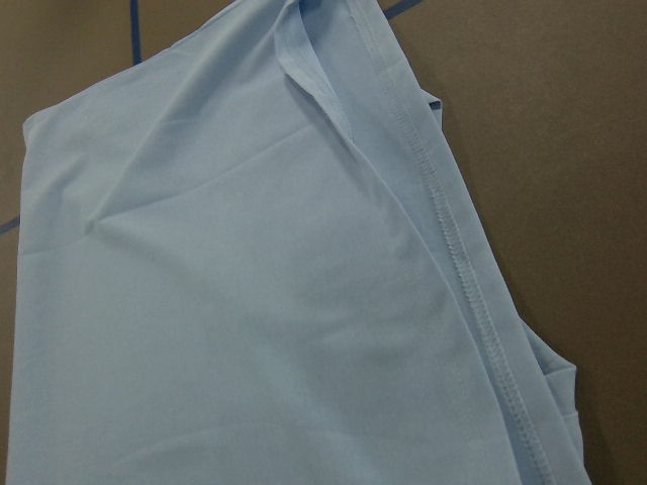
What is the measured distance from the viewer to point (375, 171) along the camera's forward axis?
279 millimetres

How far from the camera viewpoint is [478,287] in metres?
0.232

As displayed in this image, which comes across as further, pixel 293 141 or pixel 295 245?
pixel 293 141

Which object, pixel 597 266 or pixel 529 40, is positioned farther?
pixel 529 40

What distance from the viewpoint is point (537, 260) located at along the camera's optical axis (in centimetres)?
22.5

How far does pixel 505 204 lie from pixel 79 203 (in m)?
0.340

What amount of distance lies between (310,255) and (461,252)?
8.7cm

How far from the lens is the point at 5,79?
54.1 centimetres

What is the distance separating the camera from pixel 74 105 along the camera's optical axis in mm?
451

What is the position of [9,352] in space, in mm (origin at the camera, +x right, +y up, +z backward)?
(-251, -88, -370)

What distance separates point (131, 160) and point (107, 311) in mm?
126

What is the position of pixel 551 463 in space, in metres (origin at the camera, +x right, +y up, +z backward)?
(0.095, -0.093, -0.195)

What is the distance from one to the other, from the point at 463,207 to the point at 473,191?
0.035ft

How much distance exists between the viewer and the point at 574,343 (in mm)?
207

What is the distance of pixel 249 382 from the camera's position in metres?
0.269

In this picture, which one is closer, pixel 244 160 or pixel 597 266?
pixel 597 266

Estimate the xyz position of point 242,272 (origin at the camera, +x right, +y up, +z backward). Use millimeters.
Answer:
(-52, -20, -297)

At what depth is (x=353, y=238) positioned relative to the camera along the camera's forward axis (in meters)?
0.271

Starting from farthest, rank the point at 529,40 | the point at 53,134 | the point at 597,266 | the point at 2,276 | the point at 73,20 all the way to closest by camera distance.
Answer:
the point at 73,20 > the point at 53,134 > the point at 2,276 > the point at 529,40 > the point at 597,266

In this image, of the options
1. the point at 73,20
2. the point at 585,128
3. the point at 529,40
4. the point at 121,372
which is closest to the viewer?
the point at 585,128

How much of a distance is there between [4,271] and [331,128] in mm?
321

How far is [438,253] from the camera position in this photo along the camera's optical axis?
0.247 m

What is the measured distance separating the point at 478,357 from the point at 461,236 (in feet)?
0.203
